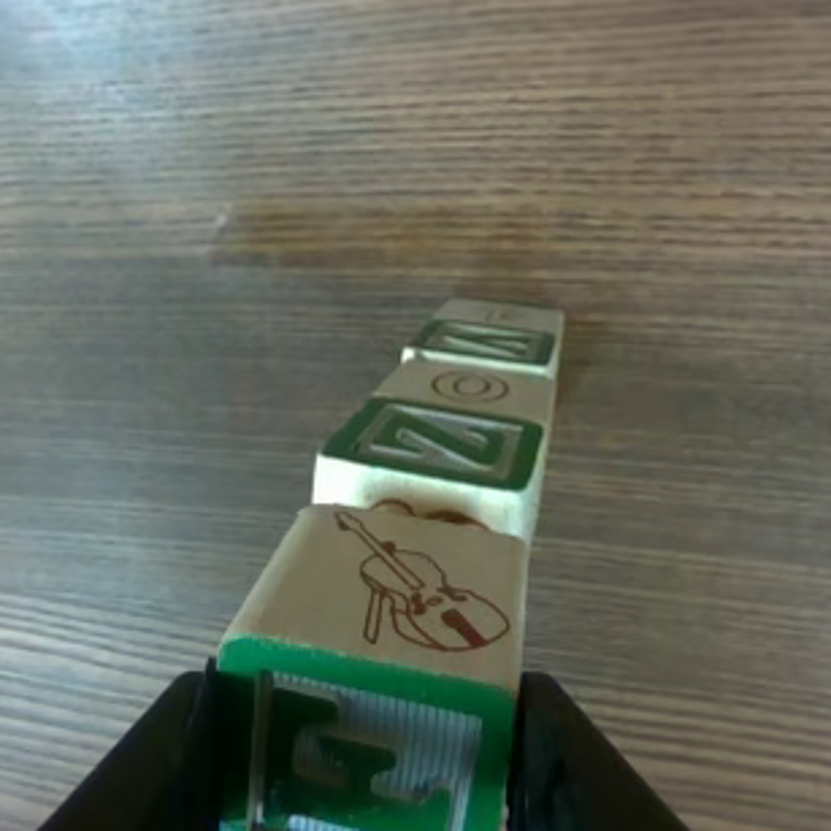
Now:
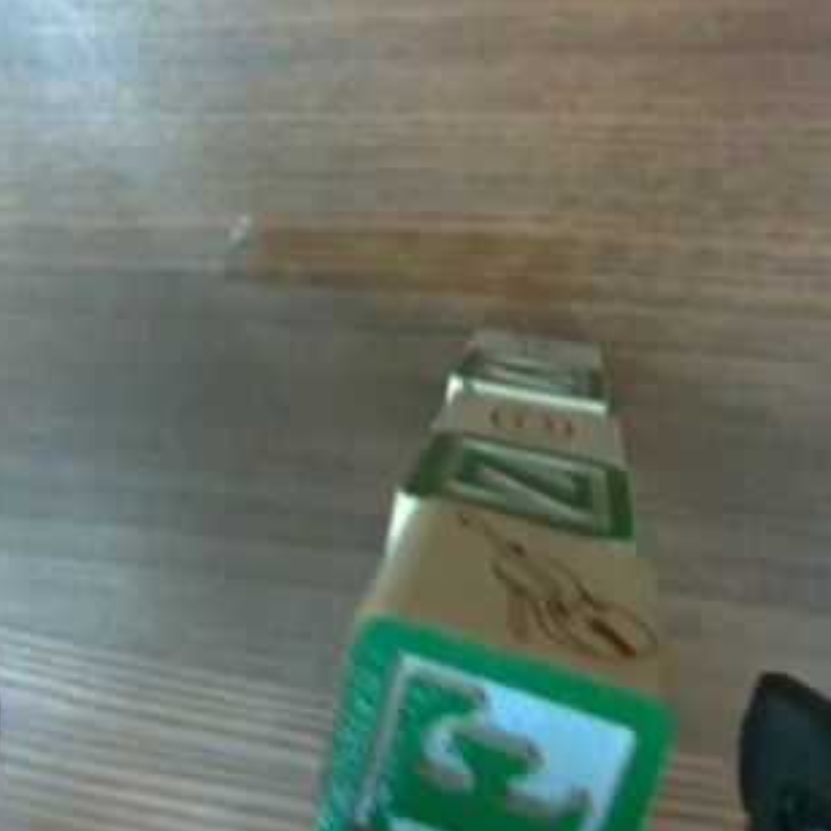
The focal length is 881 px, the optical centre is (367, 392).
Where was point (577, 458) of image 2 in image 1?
[500, 418]
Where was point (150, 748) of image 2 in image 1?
hidden
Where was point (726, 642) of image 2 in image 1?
[702, 591]
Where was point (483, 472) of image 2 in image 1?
[403, 434]
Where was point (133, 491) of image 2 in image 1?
[141, 466]
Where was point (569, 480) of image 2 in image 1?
[484, 438]
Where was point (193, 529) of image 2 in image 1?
[198, 499]
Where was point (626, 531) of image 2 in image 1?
[522, 483]
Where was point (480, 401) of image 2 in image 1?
[426, 369]
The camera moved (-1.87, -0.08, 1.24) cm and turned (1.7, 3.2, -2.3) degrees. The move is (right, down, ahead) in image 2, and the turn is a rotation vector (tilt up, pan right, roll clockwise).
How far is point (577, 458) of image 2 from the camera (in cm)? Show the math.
In image 1: (500, 418)
Lens distortion: small
Without the rotation = (500, 418) rotated by (-1.7, -3.2, 2.3) degrees = (449, 448)
Shift in x = 449 - 577 = -128 px
Pixels from centre = 449 - 367 = 82 px
Depth = (focal length · move right - pixels from centre · move ahead) / shift = (881 · (-1.87) - 82 · 1.24) / (-128) = (-1647.47 - 101.68) / (-128) = -1749.15 / (-128) = 13.7 cm
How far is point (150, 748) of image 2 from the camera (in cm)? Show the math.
In image 1: hidden, so can't triangulate
Depth ≈ 28.5 cm
